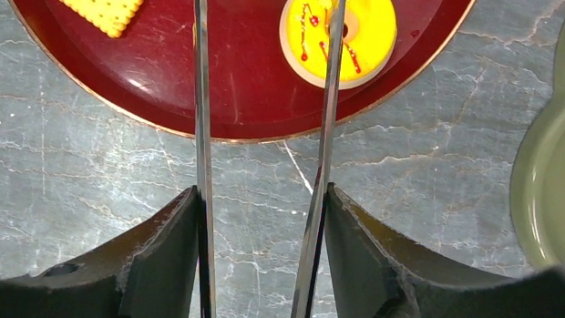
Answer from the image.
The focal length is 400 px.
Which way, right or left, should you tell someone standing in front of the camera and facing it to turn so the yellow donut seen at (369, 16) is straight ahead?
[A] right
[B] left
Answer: B
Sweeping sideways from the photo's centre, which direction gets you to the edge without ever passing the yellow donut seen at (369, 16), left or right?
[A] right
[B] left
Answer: B
